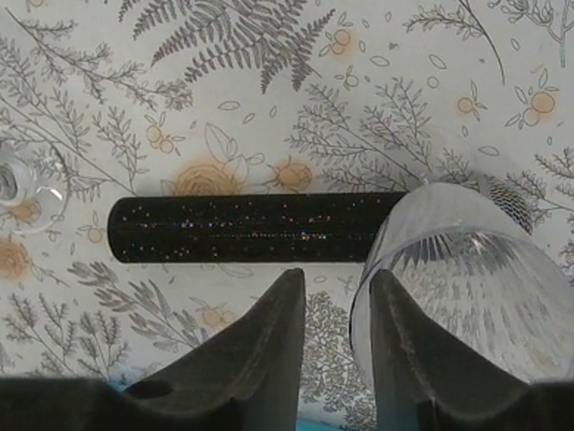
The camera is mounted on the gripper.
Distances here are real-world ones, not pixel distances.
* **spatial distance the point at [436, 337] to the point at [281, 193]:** 0.256 m.
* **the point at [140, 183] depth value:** 0.361 m.
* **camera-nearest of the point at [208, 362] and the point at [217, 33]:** The point at [208, 362].
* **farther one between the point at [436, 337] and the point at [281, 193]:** The point at [281, 193].
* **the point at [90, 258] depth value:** 0.380 m.
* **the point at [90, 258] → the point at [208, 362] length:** 0.313 m.
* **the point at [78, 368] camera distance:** 0.401 m.
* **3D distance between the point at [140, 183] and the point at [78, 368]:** 0.138 m.
